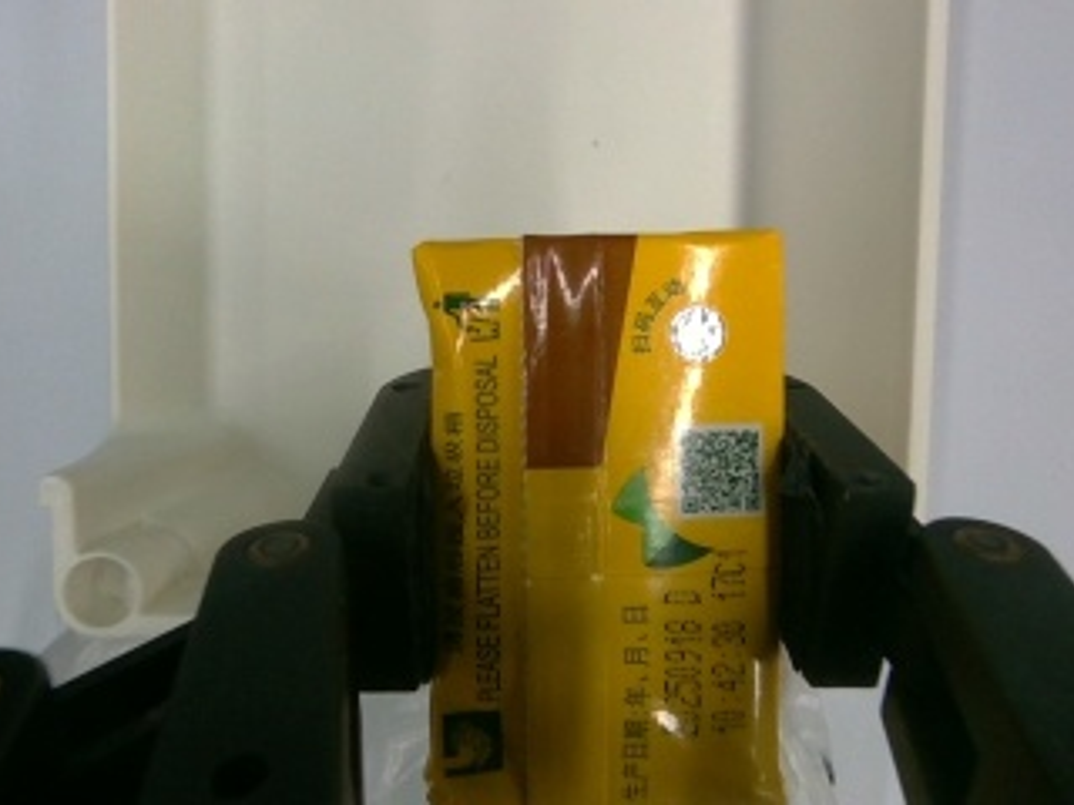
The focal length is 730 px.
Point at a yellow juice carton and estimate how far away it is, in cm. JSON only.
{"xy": [605, 333], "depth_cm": 7.9}
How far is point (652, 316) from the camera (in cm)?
7.9
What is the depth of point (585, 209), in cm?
23.4
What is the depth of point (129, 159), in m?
0.207
